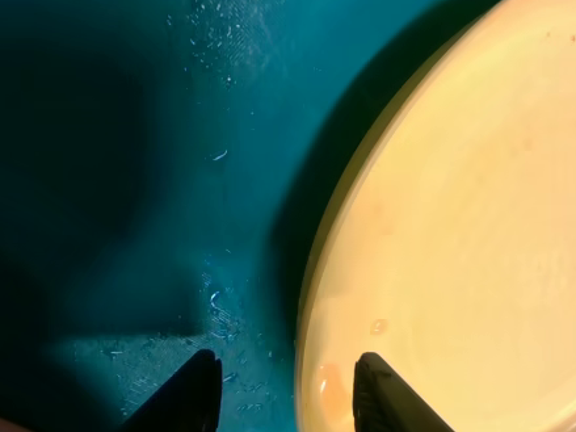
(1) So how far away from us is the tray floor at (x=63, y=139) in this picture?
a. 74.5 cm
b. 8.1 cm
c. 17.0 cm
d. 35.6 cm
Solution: b
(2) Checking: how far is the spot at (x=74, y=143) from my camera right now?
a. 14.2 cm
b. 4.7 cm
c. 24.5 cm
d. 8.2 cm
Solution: d
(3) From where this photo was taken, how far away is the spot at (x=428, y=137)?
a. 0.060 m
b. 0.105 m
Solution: b
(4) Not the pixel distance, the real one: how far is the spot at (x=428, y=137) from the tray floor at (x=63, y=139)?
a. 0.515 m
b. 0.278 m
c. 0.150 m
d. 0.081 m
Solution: d
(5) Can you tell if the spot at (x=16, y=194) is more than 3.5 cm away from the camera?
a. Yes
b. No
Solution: a
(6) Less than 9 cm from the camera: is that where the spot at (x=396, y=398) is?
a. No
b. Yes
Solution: b
